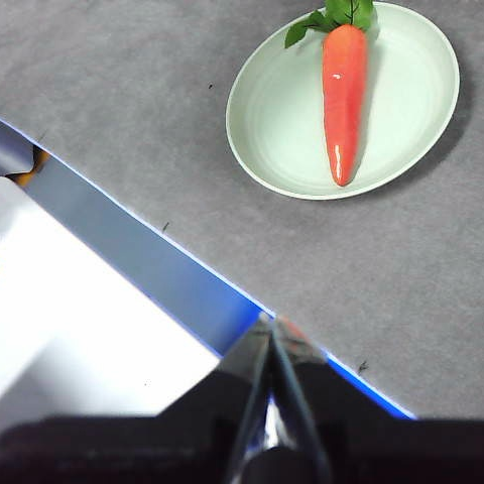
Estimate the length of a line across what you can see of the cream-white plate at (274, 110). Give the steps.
Real size: about 19.9 cm
Edge pixels: (227, 129), (459, 77)
Size in the image = sqrt((459 - 227)^2 + (129 - 77)^2) = 238 px
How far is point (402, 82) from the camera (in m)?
0.394
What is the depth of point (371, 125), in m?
0.391
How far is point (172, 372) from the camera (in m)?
0.371
